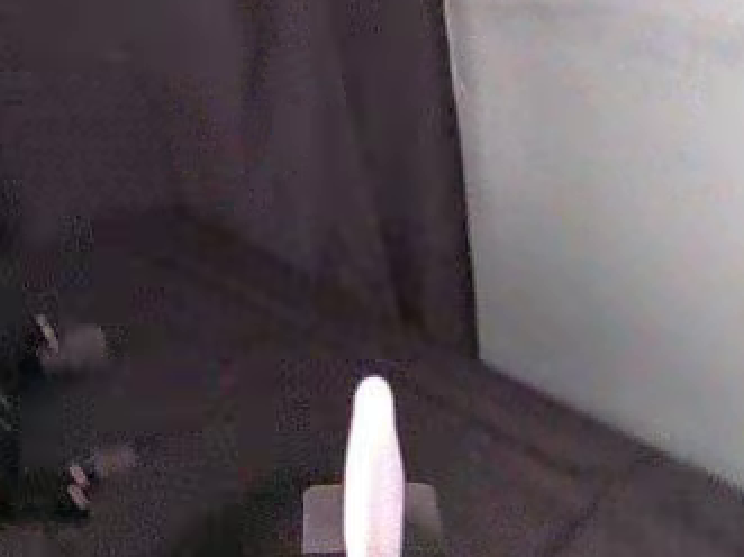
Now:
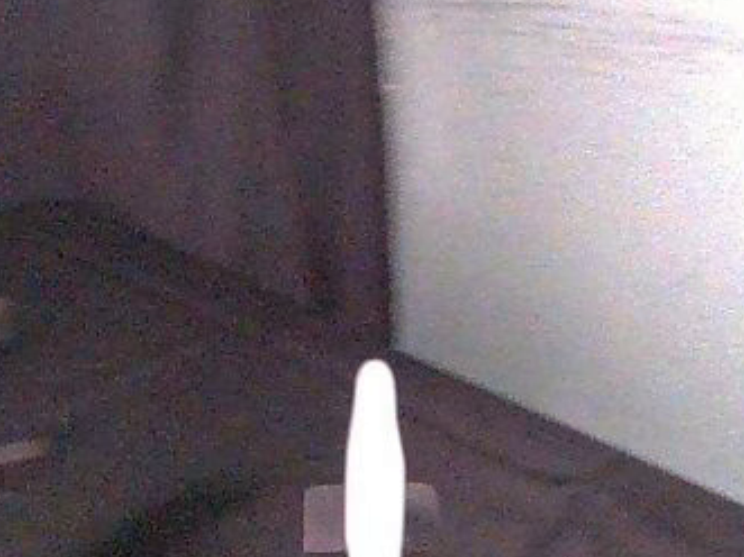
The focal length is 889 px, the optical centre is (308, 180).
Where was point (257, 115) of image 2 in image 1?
[333, 119]
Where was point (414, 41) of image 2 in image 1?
[481, 43]
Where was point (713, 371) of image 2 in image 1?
out of view
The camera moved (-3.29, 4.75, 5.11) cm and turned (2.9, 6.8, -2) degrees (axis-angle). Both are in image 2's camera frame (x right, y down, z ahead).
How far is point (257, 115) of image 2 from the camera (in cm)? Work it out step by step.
Match in image 1: (333, 119)
Lens distortion: small
Without the rotation = (333, 119) rotated by (-2.9, -6.8, 2) degrees = (229, 163)
Parallax in y = 163 - 115 = 48 px
Pixels from centre = 163 - 180 = -17 px
Depth = (focal length * move down - pixels from centre * move ahead) / parallax = (889 * 4.75 - (-17) * 5.11) / 48 = (4222.75 - (-86.87)) / 48 = 4309.62 / 48 = 89.8 cm
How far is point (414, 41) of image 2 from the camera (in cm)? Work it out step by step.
Match in image 1: (481, 43)
Lens distortion: small
Without the rotation = (481, 43) rotated by (-2.9, -6.8, 2) degrees = (377, 95)
Parallax in y = 95 - 41 = 54 px
Pixels from centre = 95 - 180 = -85 px
Depth = (focal length * move down - pixels from centre * move ahead) / parallax = (889 * 4.75 - (-85) * 5.11) / 54 = (4222.75 - (-434.35)) / 54 = 4657.1 / 54 = 86.2 cm
